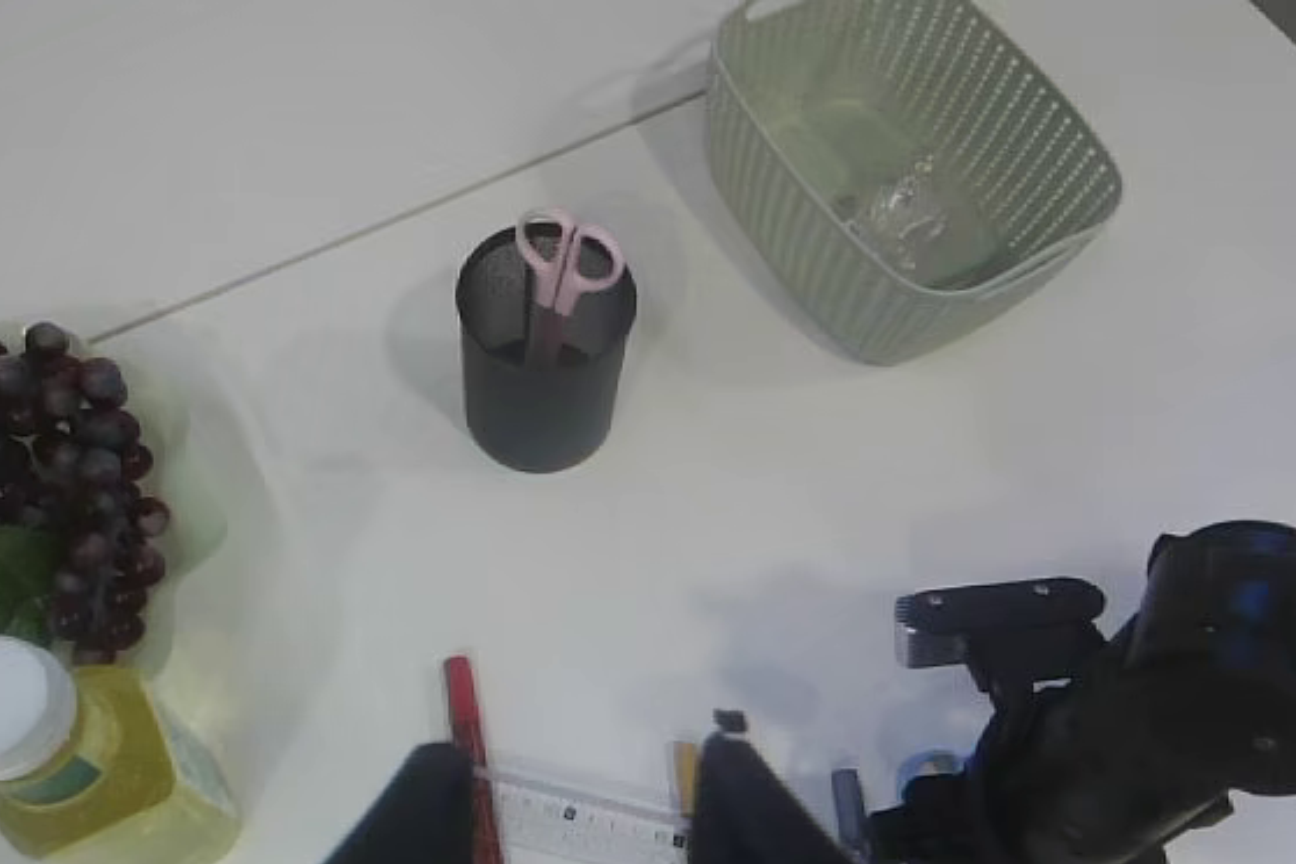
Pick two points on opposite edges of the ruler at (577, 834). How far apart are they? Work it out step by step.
Actual span ≈ 3.0 cm
Edges: (572, 859), (588, 793)
Apparent span = √((588 − 572)² + (859 − 793)²) = 68 px
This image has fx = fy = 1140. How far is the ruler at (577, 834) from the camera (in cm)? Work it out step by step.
Distance from the camera = focal length × actual span ÷ apparent span = 1140 × 3.0 ÷ 68 = 50.3 cm
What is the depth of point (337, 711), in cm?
54.4
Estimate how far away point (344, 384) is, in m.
0.617
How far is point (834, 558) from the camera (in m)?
0.590
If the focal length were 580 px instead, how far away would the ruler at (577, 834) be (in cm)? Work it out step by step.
Distance from the camera = focal length × actual span ÷ apparent span = 580 × 3.0 ÷ 68 = 25.6 cm
